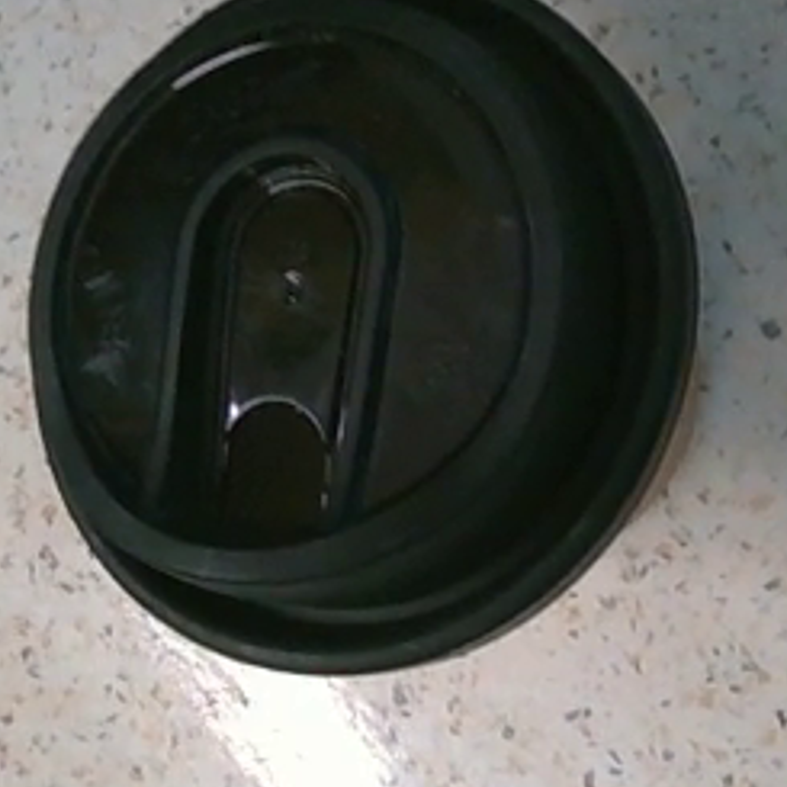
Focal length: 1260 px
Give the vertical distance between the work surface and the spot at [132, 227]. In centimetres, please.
roughly 10 cm

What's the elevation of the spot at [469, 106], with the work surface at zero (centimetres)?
roughly 10 cm

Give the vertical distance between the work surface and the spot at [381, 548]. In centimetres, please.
roughly 11 cm

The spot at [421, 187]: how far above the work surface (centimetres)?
roughly 10 cm

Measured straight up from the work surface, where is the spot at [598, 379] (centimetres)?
roughly 9 cm

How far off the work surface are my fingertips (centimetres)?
roughly 14 cm

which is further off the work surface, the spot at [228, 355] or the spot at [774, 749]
the spot at [228, 355]

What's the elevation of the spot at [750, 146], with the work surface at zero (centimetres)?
roughly 0 cm

